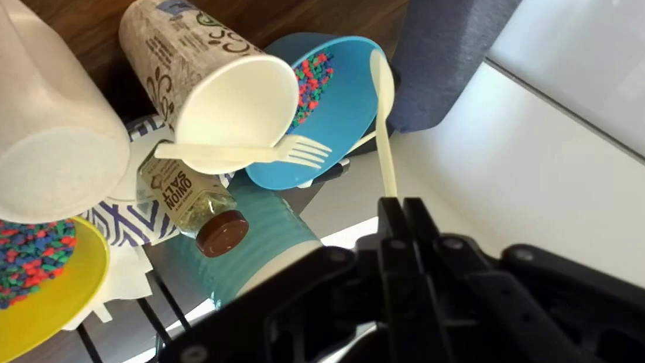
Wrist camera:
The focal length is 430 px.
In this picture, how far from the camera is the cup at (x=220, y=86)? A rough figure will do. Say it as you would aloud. Twenty-four centimetres
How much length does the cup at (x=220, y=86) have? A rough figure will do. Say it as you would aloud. Thirteen centimetres
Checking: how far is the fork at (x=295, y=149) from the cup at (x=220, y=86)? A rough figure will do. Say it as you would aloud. Eleven centimetres
